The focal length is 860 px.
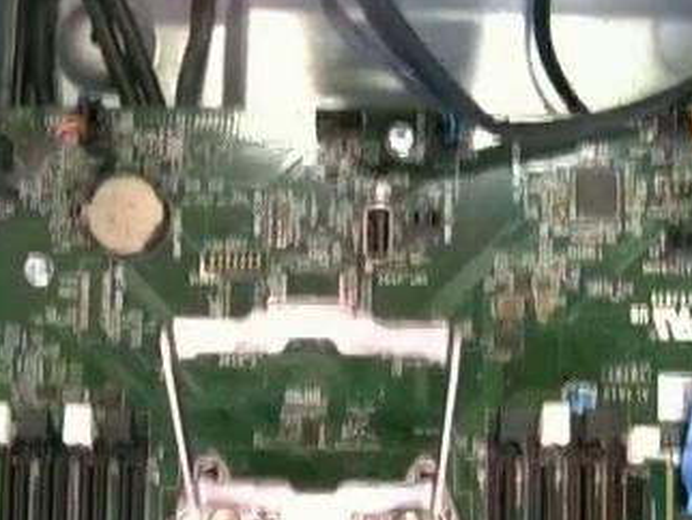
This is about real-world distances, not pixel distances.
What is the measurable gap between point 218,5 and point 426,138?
74 millimetres

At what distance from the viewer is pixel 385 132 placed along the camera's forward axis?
0.229 metres

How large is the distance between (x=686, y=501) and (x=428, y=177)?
10.6 cm

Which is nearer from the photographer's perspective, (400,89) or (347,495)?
(347,495)

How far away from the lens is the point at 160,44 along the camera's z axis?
25.2 centimetres

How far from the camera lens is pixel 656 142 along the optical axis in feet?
0.755

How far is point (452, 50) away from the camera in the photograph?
0.817ft

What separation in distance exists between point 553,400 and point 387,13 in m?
0.105

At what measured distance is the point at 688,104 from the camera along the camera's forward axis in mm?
224

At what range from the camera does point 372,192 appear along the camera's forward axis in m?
0.227

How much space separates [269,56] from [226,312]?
77 millimetres

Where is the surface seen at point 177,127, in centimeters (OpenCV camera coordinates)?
(-4.5, -3.5, 23.0)

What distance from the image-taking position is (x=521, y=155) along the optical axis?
0.752 ft

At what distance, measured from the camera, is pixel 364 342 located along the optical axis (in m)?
0.218

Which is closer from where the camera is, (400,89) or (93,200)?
(93,200)

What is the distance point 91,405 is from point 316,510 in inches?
2.54

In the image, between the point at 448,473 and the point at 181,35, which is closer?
the point at 448,473

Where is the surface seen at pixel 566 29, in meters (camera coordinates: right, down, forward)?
(0.062, -0.065, 0.249)

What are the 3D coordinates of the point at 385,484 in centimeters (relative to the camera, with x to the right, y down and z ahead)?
(1.0, 5.7, 21.1)

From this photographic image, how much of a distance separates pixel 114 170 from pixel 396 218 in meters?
0.075

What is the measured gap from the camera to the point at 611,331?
22.2 centimetres
